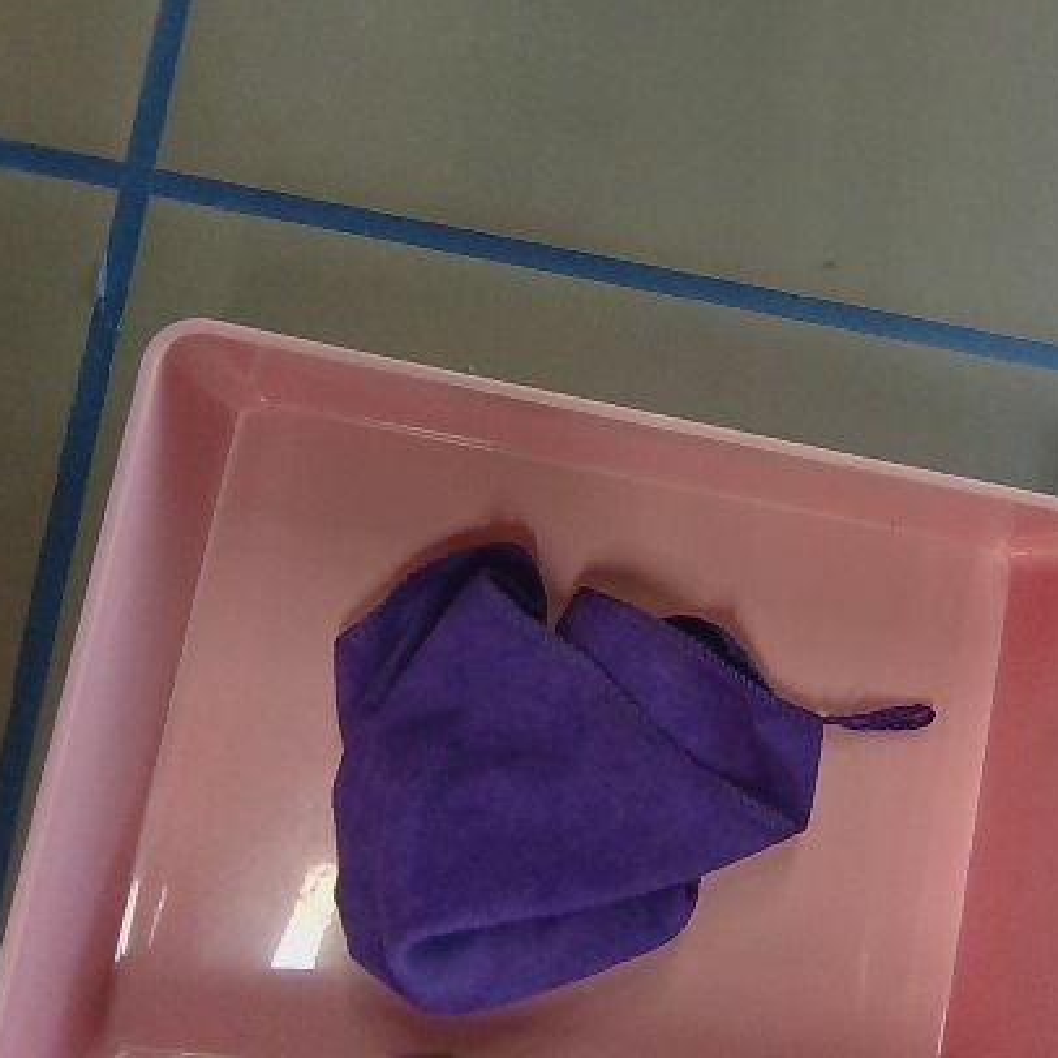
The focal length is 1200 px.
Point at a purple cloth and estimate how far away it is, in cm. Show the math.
Position in the image: (545, 783)
Edges: (344, 921), (702, 621)
Apparent size = √((702 - 344)² + (921 - 621)²) = 467 px
Physical size ≈ 15.8 cm
Distance = focal length · physical size / apparent size = 1200 · 15.8 / 467 = 40.6 cm
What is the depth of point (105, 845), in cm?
37.1
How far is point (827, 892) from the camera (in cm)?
45.7
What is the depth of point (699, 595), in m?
0.459
